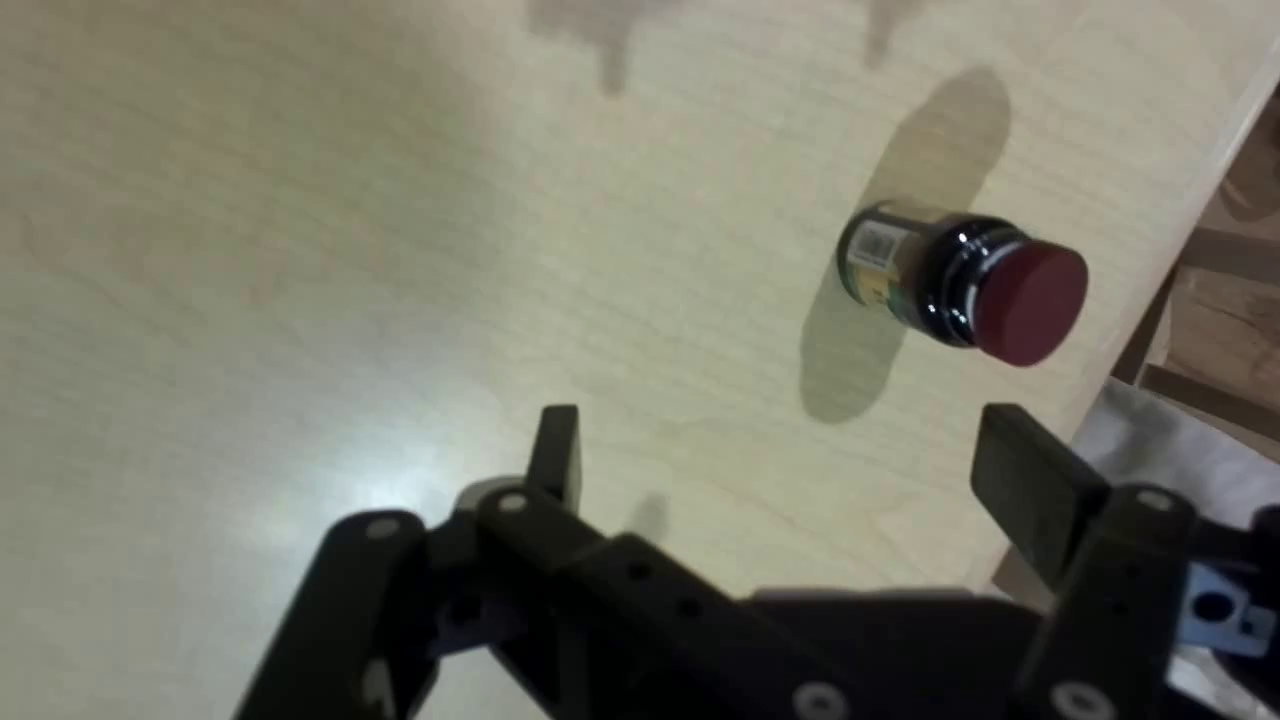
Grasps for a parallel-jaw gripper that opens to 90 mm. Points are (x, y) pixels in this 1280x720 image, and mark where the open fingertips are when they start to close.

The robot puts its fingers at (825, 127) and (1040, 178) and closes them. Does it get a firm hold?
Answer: No

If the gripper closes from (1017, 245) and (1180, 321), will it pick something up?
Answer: No

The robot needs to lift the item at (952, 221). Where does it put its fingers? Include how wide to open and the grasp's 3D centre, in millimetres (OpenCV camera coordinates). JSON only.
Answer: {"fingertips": [[936, 372], [1010, 189]], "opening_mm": 67, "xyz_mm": [115, -28, 257]}

